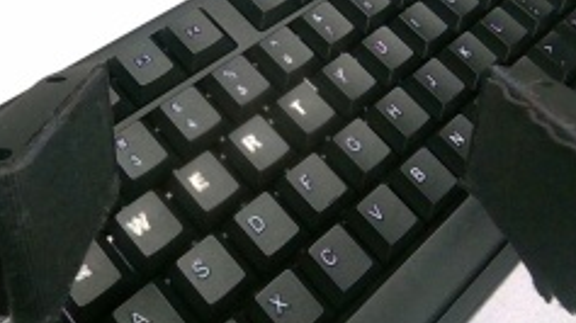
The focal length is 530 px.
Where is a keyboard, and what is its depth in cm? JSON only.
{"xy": [297, 256], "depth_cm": 14.0}
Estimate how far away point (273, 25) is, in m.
0.17
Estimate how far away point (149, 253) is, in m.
0.13
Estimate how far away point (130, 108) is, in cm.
15.2
